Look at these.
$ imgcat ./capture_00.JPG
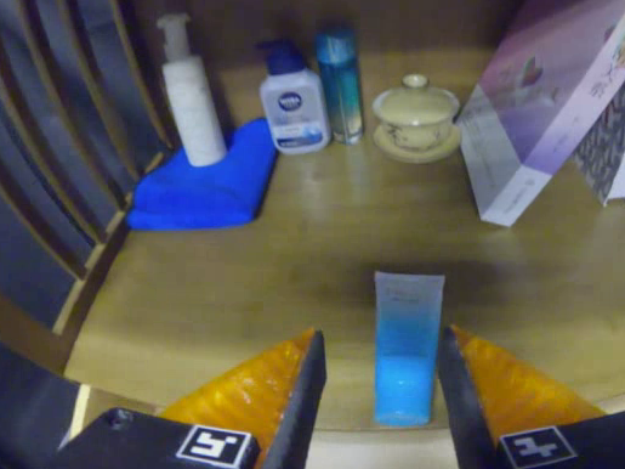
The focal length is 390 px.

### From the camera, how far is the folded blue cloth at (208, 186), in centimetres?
36

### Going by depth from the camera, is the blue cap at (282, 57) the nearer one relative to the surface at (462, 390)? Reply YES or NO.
NO

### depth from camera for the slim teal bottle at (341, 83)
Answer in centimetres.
35

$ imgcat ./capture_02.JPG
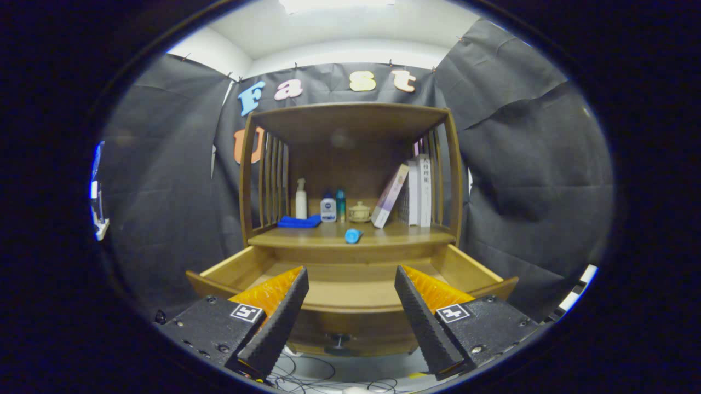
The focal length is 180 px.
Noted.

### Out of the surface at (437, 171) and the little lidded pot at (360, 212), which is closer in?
surface at (437, 171)

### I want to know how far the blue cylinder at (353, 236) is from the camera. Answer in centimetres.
39

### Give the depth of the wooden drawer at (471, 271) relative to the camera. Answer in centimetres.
25

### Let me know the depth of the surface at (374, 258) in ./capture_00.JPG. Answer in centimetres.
29

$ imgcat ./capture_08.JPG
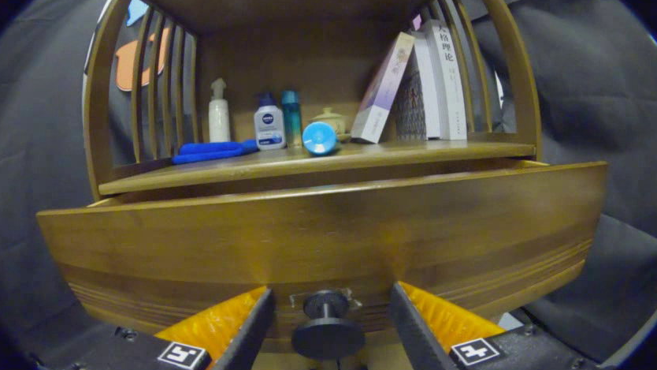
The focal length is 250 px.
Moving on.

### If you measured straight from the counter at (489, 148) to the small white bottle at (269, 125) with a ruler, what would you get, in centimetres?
41

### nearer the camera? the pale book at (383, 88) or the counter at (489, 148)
counter

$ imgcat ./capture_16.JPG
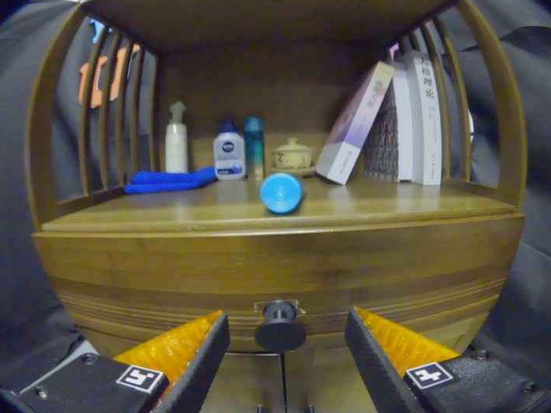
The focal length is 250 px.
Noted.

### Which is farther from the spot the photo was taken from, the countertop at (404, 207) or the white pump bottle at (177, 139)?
white pump bottle

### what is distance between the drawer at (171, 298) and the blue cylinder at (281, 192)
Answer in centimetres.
14

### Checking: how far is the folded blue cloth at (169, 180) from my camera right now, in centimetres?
37

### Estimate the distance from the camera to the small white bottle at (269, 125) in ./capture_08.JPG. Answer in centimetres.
50

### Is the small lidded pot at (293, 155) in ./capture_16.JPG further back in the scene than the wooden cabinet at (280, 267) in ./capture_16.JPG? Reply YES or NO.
YES

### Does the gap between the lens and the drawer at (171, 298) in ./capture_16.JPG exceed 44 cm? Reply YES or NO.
NO

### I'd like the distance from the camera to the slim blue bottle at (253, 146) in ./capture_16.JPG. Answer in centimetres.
48

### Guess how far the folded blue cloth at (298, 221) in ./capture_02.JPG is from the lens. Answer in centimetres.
57

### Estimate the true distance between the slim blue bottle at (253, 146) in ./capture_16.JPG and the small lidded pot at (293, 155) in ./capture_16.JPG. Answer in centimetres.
10

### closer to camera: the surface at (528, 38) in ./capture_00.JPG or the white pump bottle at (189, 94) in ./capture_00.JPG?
surface at (528, 38) in ./capture_00.JPG

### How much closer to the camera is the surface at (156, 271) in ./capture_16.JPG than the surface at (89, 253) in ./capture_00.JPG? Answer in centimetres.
14

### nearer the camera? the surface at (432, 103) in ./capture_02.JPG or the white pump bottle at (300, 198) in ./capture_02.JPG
white pump bottle at (300, 198) in ./capture_02.JPG

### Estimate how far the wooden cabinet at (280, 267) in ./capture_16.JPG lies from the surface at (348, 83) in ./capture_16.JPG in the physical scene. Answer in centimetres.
49

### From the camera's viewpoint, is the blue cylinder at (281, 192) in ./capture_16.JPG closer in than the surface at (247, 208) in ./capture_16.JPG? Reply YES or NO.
YES

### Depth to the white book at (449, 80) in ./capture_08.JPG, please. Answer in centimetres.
36

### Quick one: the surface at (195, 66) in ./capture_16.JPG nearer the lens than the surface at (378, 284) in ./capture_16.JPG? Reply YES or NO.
NO

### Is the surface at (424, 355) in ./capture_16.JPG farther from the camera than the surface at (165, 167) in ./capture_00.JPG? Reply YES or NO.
NO

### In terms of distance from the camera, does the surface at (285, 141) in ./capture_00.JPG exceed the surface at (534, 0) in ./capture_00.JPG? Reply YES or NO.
YES

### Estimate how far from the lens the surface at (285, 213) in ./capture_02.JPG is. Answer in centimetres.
67

